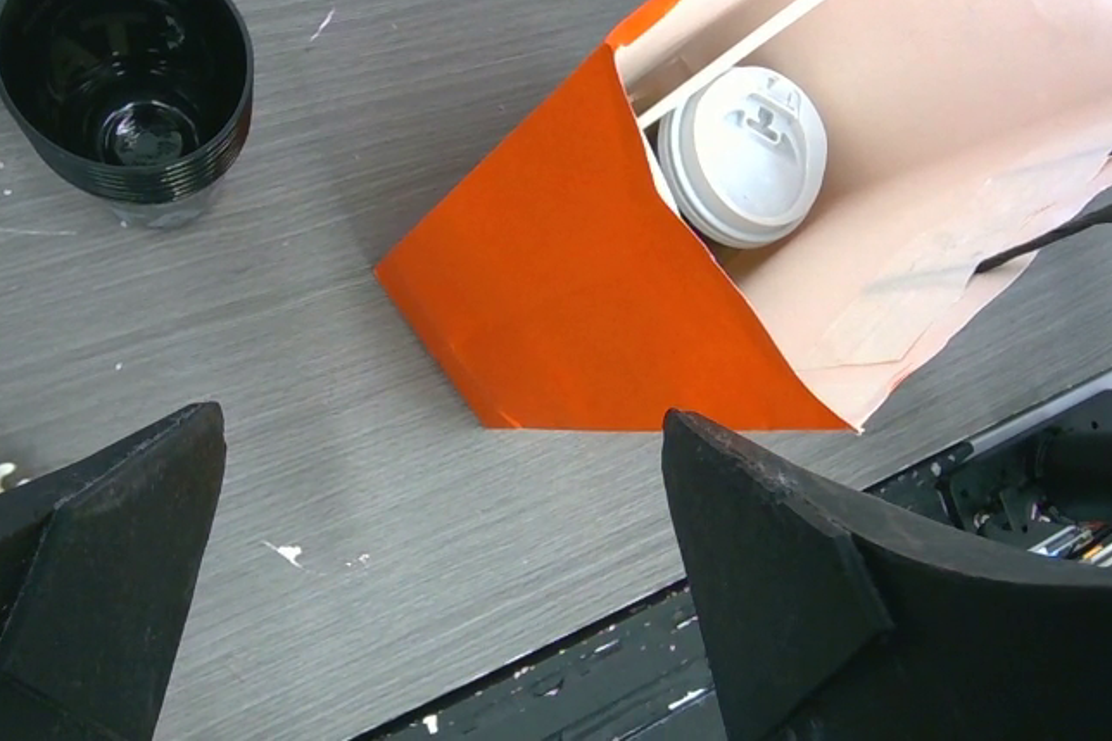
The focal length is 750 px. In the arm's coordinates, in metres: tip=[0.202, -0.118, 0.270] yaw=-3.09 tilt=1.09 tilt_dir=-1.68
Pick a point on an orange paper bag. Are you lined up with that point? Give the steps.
Orange paper bag: pixel (974, 31)
Going straight down, the gripper lands at: (307, 455)
Gap right in the picture ≈ 0.234 m
Gap up in the picture ≈ 0.161 m
Picture right, in the arm's axes = (cos(yaw), sin(yaw)) = (cos(-3.09), sin(-3.09)) = (-0.999, -0.052)
Picture up, in the arm's axes = (-sin(yaw), cos(yaw)) = (0.052, -0.999)
Move = gap right × picture right + gap up × picture up = 0.234 × (-0.999, -0.052) + 0.161 × (0.052, -0.999) = (-0.225, -0.173) m
New position = tip + move = (0.202, -0.118) + (-0.225, -0.173) = (-0.023, -0.291) m
Distance to move = √((-0.225)² + (-0.173)²) = 0.284 m
Lined up (within 0.02 m)? 0.284 ≥ 0.02, so no
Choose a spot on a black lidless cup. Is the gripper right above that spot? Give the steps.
Black lidless cup: pixel (121, 40)
Going straight down, the gripper lands at: (307, 455)
Gap right in the picture ≈ -0.094 m
Gap up in the picture ≈ 0.172 m
Picture right, in the arm's axes = (cos(yaw), sin(yaw)) = (cos(-3.09), sin(-3.09)) = (-0.999, -0.052)
Picture up, in the arm's axes = (-sin(yaw), cos(yaw)) = (0.052, -0.999)
Move = gap right × picture right + gap up × picture up = -0.094 × (-0.999, -0.052) + 0.172 × (0.052, -0.999) = (0.103, -0.167) m
New position = tip + move = (0.202, -0.118) + (0.103, -0.167) = (0.305, -0.285) m
Distance to move = √(0.103² + (-0.167)²) = 0.196 m
Lined up (within 0.02 m)? 0.196 ≥ 0.02, so no
